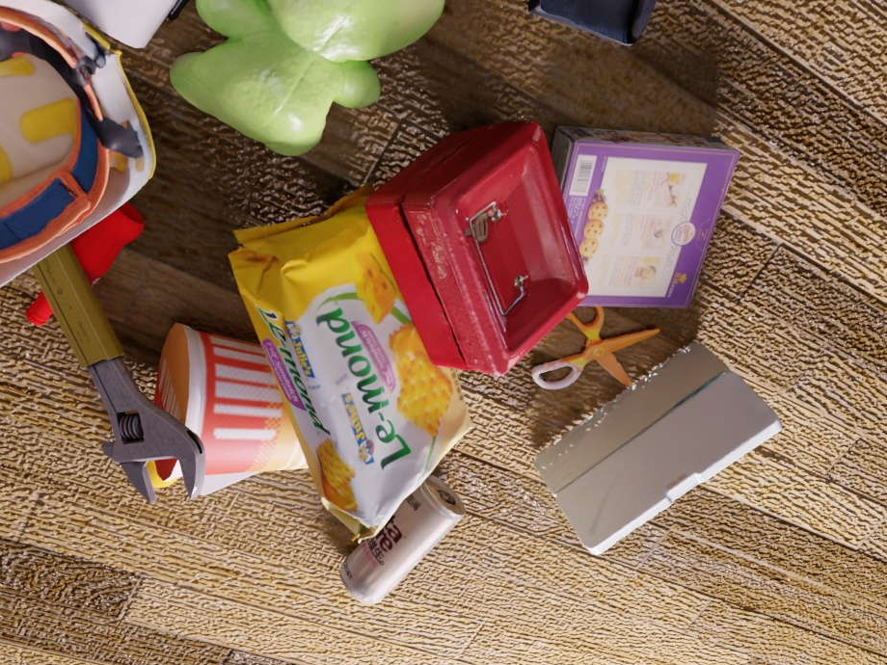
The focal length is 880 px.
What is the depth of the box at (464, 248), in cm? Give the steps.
Edge pixels: (438, 141), (528, 353)
Actual size ≈ 17.3 cm
Size in pixels = √((528 − 438)² + (353 − 141)²) = 230 px
Depth = focal length × actual size / size in pixels = 880 × 17.3 / 230 = 66.2 cm
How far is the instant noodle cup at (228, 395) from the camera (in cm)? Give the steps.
Edge pixels: (226, 336), (226, 484)
Actual size ≈ 12.1 cm
Size in pixels = 484 − 336 = 148 px
Depth = focal length × actual size / size in pixels = 880 × 12.1 / 148 = 71.9 cm
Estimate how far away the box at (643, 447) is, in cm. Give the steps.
Edge pixels: (558, 507), (744, 379)
Actual size ≈ 20.4 cm
Size in pixels = √((744 − 558)² + (507 − 379)²) = 226 px
Depth = focal length × actual size / size in pixels = 880 × 20.4 / 226 = 79.4 cm
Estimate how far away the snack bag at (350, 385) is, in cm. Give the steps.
Edge pixels: (261, 226), (380, 530)
Actual size ≈ 25.0 cm
Size in pixels = √((380 − 261)² + (530 − 226)²) = 326 px
Depth = focal length × actual size / size in pixels = 880 × 25.0 / 326 = 67.5 cm
